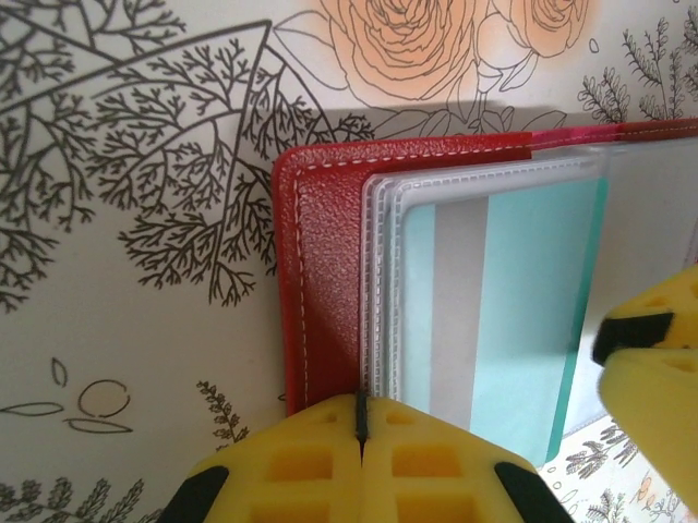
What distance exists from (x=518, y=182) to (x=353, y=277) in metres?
0.041

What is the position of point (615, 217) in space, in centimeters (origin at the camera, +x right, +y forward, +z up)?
(7.3, 11.7, 1.3)

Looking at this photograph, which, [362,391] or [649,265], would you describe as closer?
[362,391]

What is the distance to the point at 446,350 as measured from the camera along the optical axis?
0.093 m

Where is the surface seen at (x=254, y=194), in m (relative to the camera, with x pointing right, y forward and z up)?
(-0.017, 0.075, 0.012)

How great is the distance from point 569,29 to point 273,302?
9.6 centimetres

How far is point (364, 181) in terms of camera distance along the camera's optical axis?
0.078 metres

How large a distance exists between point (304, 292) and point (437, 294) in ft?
0.091

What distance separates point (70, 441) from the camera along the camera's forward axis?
0.230 ft

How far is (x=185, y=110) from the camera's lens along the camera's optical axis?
66mm

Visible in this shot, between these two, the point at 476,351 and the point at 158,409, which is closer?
the point at 158,409

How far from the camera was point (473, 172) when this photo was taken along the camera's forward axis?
84 mm

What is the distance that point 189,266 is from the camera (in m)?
0.072

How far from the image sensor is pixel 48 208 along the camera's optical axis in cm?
6.0

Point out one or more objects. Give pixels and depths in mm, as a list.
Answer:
- red card holder (328,274): 79 mm

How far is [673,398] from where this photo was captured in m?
0.086

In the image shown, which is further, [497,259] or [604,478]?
[604,478]

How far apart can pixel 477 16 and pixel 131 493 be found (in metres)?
0.116
